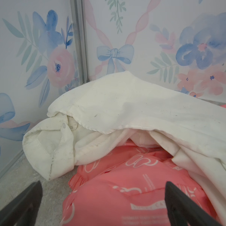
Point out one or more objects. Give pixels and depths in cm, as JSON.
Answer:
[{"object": "cream-white shirt", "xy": [119, 109], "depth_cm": 28.7}, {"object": "coral-pink cloth", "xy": [119, 186], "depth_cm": 12.1}]

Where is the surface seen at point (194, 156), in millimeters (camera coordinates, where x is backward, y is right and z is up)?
(-162, 98, -50)

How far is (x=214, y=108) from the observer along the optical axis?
253 millimetres

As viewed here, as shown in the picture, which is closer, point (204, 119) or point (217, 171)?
point (217, 171)

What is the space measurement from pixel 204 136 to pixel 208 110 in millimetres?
100

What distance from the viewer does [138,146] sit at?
250 millimetres

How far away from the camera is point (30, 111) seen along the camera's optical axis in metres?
0.32

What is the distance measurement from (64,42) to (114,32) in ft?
0.57

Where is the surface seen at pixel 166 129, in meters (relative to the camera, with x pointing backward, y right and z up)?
(-0.180, 0.072, -0.021)

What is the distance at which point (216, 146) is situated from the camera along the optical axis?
164 millimetres

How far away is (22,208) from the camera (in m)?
0.07

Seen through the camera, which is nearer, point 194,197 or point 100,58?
point 194,197

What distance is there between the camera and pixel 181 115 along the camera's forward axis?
0.767 feet

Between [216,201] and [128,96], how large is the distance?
0.762 ft

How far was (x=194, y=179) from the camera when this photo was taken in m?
0.17

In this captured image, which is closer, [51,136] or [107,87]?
[51,136]

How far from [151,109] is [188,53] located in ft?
0.91

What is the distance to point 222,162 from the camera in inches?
6.14
